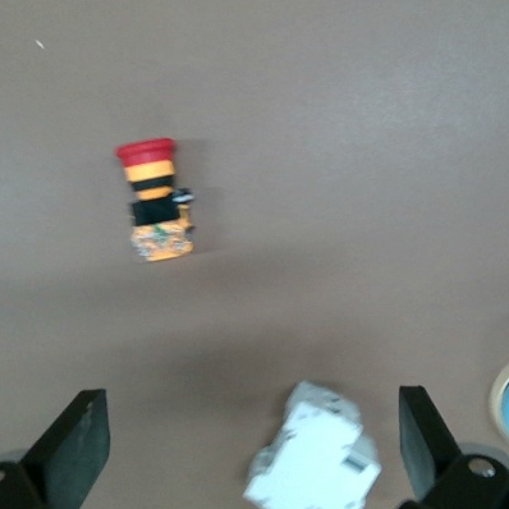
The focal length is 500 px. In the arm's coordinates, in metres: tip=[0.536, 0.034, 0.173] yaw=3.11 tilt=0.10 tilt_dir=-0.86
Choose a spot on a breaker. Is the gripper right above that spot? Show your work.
Breaker: at (315, 464)
Going straight down, the gripper lands at: (285, 291)
Error right in the picture ~ 0.019 m
Error up in the picture ~ -0.105 m
Picture right, in the arm's axes = (cos(yaw), sin(yaw)) = (cos(3.11), sin(3.11)) = (-1.000, 0.032)
Picture up, in the arm's axes = (-sin(yaw), cos(yaw)) = (-0.032, -1.000)
Move = error right * picture right + error up * picture up = 0.019 * (-1.000, 0.032) + (-0.105) * (-0.032, -1.000) = (-0.016, 0.106) m
Target = tip + move = (0.536, 0.034) + (-0.016, 0.106) = (0.520, 0.140) m
Distance to move = sqrt((-0.016)**2 + 0.106**2) = 0.107 m
Lined up (within 0.02 m)? 0.107 >= 0.02, so no
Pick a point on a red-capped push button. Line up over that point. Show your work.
Red-capped push button: at (157, 201)
Going straight down, the gripper lands at: (285, 291)
Error right in the picture ~ -0.078 m
Error up in the picture ~ 0.064 m
Picture right, in the arm's axes = (cos(yaw), sin(yaw)) = (cos(3.11), sin(3.11)) = (-1.000, 0.032)
Picture up, in the arm's axes = (-sin(yaw), cos(yaw)) = (-0.032, -1.000)
Move = error right * picture right + error up * picture up = -0.078 * (-1.000, 0.032) + 0.064 * (-0.032, -1.000) = (0.076, -0.066) m
Target = tip + move = (0.536, 0.034) + (0.076, -0.066) = (0.612, -0.032) m
Distance to move = sqrt(0.076**2 + (-0.066)**2) = 0.101 m
Lined up to begin with (within 0.02 m)? 0.101 >= 0.02, so no
